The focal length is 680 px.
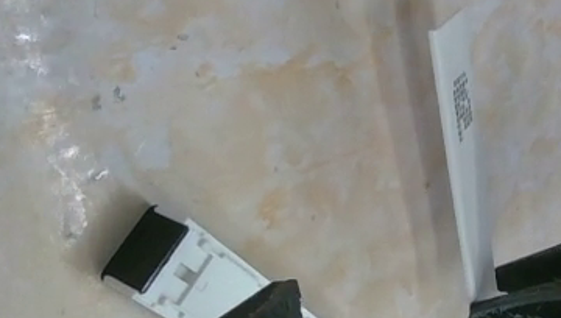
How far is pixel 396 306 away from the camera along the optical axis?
0.328 m

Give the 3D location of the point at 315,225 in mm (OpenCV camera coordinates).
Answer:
(15, 28, 284)

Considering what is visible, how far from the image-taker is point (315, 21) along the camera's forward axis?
10.43 inches

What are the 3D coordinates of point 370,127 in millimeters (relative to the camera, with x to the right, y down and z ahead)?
(39, -14, 294)

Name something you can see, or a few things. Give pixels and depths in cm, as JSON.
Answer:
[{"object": "remote", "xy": [206, 275], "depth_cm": 22.3}, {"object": "strip", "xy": [462, 139], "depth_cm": 29.0}]

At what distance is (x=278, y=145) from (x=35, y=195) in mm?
87

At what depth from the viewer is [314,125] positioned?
0.898 ft

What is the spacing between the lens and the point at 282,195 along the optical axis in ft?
0.885

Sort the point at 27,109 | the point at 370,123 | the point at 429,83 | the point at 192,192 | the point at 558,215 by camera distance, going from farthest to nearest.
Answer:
1. the point at 558,215
2. the point at 429,83
3. the point at 370,123
4. the point at 192,192
5. the point at 27,109

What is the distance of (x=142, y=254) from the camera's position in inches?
8.67

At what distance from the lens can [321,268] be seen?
0.951 ft

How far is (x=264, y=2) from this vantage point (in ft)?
0.818

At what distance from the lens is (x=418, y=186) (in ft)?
1.058

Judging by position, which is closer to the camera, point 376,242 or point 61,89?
point 61,89

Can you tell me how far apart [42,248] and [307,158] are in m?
0.102

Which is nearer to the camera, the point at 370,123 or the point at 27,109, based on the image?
the point at 27,109

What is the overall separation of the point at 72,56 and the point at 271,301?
0.113 metres

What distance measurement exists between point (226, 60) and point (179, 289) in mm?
80
